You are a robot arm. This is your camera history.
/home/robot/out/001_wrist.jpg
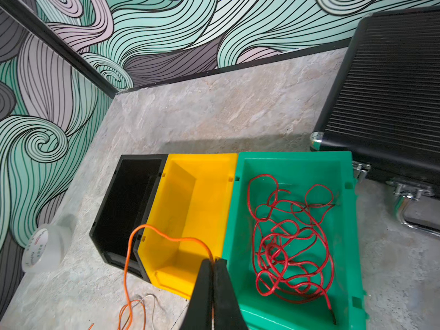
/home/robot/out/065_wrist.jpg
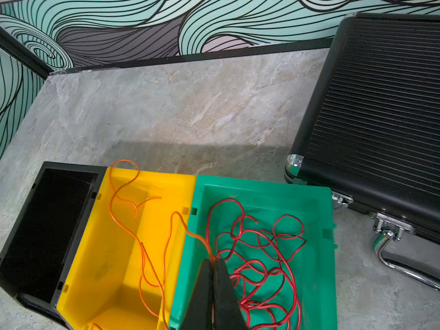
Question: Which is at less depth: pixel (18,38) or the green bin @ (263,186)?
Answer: green bin @ (263,186)

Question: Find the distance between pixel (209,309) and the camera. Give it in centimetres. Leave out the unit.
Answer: 6.7

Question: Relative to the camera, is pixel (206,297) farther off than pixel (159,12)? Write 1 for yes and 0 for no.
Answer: 0

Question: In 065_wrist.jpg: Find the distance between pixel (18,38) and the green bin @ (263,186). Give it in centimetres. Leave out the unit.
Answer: 70.1

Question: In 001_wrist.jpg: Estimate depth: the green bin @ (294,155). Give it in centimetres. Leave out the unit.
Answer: 21.2

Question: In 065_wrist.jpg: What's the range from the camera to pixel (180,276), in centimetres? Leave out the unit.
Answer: 15.9

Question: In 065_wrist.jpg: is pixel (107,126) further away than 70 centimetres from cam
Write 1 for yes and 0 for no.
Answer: 0

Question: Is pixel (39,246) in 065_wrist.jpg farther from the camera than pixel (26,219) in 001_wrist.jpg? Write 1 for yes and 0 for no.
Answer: 0

